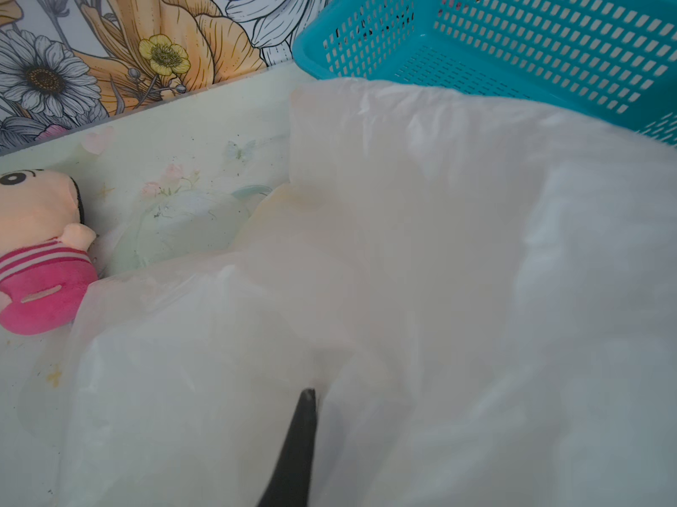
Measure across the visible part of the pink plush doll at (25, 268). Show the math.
True size: about 16.4 cm
Endpoints: (6, 174), (38, 333)
Size in the image = sqrt((38 - 6)^2 + (333 - 174)^2) = 162 px
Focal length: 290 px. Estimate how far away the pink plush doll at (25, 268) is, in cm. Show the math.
Depth = focal length * true size / size in the image = 290 * 16.4 / 162 = 29.4 cm
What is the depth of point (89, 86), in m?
0.423
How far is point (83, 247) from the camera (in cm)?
32.1
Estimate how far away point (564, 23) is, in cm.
32.7
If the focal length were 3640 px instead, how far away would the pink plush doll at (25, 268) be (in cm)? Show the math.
Depth = focal length * true size / size in the image = 3640 * 16.4 / 162 = 368.5 cm
